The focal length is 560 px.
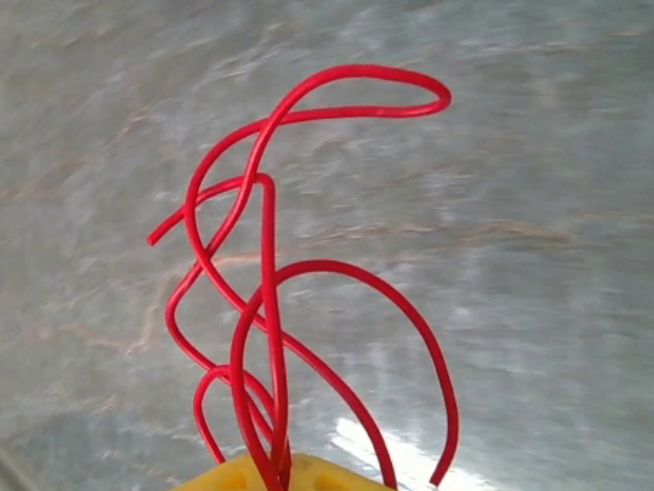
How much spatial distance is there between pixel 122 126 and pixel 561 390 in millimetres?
257

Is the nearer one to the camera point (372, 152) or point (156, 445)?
point (372, 152)

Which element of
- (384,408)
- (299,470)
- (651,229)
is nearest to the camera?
(299,470)

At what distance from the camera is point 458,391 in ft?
0.598

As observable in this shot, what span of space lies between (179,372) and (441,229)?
0.150 meters

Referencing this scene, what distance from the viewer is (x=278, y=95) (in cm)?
23.8

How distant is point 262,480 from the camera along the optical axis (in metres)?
0.080

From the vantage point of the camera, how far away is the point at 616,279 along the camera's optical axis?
0.517 feet

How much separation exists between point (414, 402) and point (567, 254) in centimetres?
7.0

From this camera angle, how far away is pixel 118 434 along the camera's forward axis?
0.971 feet

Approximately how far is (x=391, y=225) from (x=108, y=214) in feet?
0.608

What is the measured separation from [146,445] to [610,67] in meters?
0.259

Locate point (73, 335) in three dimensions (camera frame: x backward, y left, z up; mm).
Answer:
(-330, 155, -55)

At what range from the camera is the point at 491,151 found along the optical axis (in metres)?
0.181

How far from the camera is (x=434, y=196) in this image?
192mm

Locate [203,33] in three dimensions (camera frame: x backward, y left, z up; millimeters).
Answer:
(-270, 59, 102)

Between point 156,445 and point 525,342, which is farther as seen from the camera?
point 156,445

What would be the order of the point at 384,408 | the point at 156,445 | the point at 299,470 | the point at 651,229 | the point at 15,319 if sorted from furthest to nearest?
the point at 15,319 → the point at 156,445 → the point at 384,408 → the point at 651,229 → the point at 299,470

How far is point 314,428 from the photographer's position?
8.52 inches

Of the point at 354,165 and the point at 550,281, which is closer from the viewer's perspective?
the point at 550,281

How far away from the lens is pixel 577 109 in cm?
16.7

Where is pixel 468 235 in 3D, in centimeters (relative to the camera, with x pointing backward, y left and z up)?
(-18.4, -4.5, 0.3)

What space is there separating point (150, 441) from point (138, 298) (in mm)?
75
